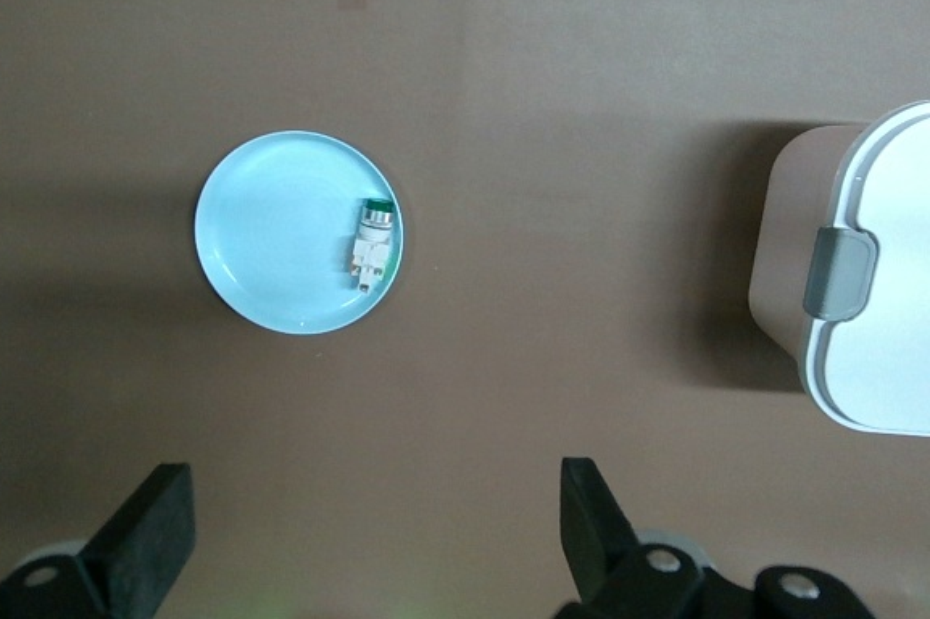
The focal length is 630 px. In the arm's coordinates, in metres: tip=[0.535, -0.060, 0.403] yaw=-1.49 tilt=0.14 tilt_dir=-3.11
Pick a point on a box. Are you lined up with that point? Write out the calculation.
Box: at (882, 378)
Going straight down, the gripper lands at: (410, 202)
Offset right in the picture ≈ 0.336 m
Offset up in the picture ≈ -0.108 m
Picture right, in the arm's axes = (cos(yaw), sin(yaw)) = (cos(-1.49), sin(-1.49)) = (0.081, -0.997)
Picture up, in the arm's axes = (-sin(yaw), cos(yaw)) = (0.997, 0.081)
Move = offset right * picture right + offset up * picture up = 0.336 * (0.081, -0.997) + (-0.108) * (0.997, 0.081) = (-0.080, -0.344) m
Target = tip + move = (0.535, -0.060) + (-0.080, -0.344) = (0.455, -0.404) m
Length of the move = sqrt((-0.080)^2 + (-0.344)^2) = 0.353 m
Lined up (within 0.02 m)? 0.353 >= 0.02, so no
